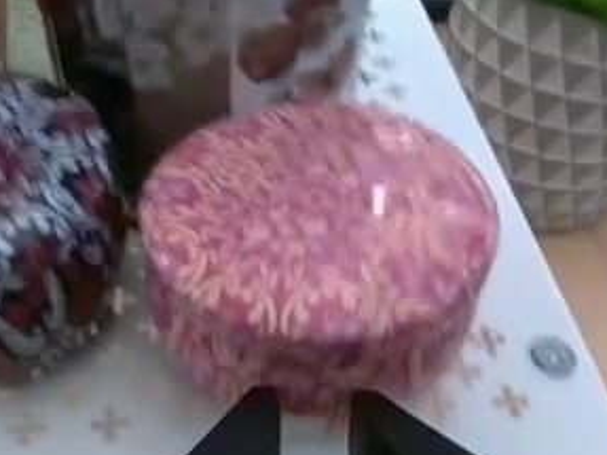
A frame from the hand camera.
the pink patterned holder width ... 59 mm
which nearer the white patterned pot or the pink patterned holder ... the pink patterned holder
